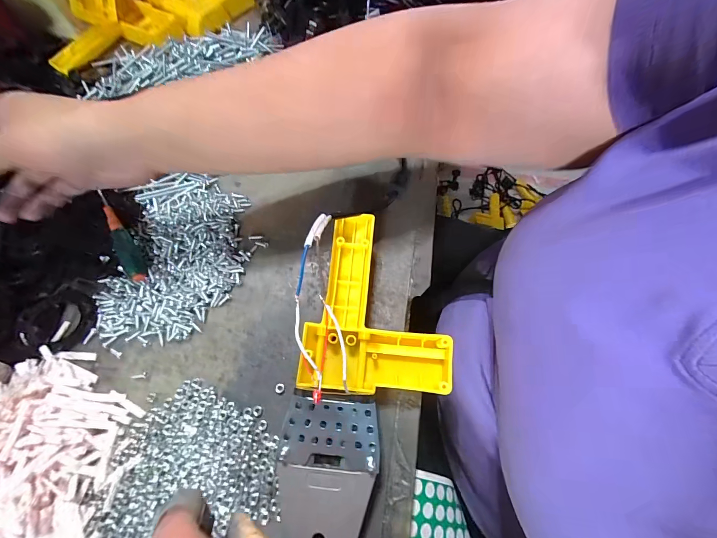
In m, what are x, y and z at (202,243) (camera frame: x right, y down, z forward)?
(-0.148, -0.024, 0.310)

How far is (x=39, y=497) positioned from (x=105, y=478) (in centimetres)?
3.5

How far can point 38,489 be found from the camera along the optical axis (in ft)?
0.72

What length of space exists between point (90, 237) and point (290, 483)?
28.5 centimetres

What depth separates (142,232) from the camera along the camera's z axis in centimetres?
31.6

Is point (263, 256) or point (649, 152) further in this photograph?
point (263, 256)

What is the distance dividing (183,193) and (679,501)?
41.6 cm

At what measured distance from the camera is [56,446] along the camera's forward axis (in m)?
0.23

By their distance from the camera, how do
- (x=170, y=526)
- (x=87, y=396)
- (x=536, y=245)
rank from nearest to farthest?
(x=170, y=526)
(x=536, y=245)
(x=87, y=396)

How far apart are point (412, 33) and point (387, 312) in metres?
0.21

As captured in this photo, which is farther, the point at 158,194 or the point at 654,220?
the point at 158,194

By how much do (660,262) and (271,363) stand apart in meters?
0.26

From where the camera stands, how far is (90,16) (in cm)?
41.8

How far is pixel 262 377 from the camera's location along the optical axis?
27.0 centimetres

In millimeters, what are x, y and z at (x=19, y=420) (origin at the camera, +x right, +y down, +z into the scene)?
(-247, 111, 238)

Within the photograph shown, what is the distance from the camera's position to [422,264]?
1.014 ft

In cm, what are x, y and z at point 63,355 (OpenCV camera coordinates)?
(-24.8, 7.3, 27.4)

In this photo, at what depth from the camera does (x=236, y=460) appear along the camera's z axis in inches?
9.53

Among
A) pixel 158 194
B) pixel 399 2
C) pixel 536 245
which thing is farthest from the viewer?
pixel 399 2

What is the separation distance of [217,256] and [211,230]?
31 mm

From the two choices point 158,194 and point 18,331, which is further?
point 158,194

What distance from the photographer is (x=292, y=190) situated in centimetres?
35.6

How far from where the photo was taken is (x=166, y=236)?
1.030ft
